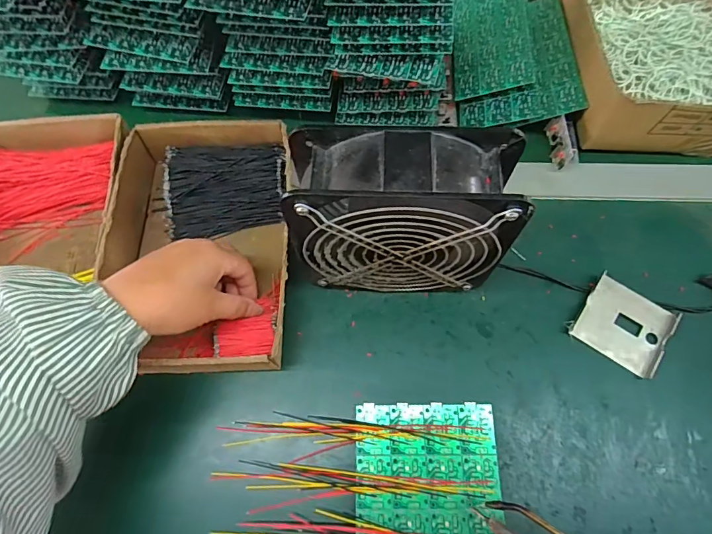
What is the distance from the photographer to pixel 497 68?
1.462 ft

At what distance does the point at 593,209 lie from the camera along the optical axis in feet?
1.317

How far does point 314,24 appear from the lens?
15.01 inches

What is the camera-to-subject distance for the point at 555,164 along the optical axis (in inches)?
16.44

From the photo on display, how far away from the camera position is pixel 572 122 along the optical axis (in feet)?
1.459

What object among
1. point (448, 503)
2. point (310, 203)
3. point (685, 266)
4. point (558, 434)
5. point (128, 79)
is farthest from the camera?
point (128, 79)

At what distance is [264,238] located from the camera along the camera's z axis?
400 mm

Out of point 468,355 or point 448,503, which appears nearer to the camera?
point 448,503

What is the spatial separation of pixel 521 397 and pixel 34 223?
481mm

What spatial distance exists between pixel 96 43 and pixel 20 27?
7.2 centimetres

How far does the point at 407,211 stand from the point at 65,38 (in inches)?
15.90

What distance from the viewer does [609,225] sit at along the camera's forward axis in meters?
0.393

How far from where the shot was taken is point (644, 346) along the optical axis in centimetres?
35.0

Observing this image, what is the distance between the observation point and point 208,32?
428mm

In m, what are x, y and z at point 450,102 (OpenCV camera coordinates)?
(0.106, -0.183, 0.467)

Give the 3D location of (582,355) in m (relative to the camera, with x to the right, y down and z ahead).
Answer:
(0.189, 0.074, 0.350)

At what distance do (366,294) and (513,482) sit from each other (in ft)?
0.608

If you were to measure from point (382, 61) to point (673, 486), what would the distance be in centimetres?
42.1

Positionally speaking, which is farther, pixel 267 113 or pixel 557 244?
pixel 267 113

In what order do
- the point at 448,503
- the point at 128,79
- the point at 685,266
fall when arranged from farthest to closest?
the point at 128,79 > the point at 685,266 > the point at 448,503

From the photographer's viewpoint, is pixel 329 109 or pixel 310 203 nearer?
pixel 310 203

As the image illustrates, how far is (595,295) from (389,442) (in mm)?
216

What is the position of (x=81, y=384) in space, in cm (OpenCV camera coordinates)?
(-15.8, 6.8, 24.1)
